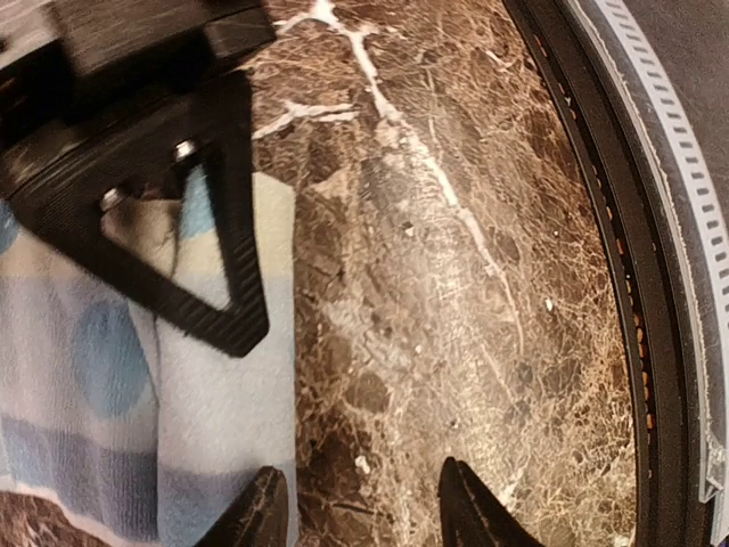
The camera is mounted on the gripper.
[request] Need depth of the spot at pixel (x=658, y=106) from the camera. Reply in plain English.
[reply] 18.5 cm from the camera.
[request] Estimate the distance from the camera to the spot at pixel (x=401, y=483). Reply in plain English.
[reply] Estimated at 14.2 cm.
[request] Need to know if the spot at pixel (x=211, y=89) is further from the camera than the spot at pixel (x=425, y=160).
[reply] Nope.
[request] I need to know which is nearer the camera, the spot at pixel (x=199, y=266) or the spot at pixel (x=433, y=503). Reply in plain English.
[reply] Should be the spot at pixel (x=199, y=266).
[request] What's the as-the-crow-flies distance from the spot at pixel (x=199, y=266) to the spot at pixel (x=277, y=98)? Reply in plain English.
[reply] The distance is about 9.7 cm.
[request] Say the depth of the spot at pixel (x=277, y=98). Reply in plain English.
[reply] Its depth is about 16.3 cm.
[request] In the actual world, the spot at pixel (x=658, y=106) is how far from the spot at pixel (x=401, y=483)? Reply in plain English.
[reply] Estimated: 26.8 cm.
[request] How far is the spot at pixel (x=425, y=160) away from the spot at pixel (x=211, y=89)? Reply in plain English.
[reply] My estimate is 10.6 cm.
